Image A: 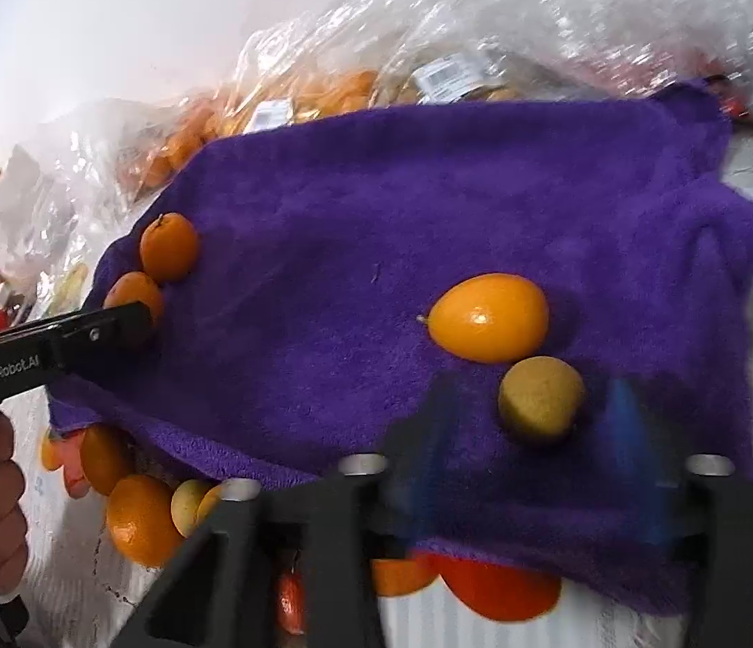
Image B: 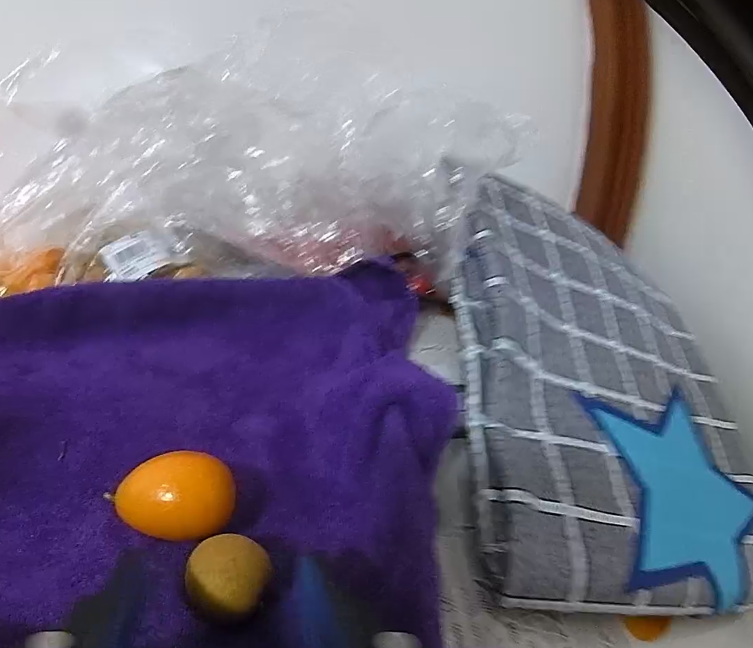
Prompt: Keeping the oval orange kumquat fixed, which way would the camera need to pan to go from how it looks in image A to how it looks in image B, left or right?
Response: right

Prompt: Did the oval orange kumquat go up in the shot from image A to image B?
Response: no

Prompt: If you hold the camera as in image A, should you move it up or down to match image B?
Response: up

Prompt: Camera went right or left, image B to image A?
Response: left

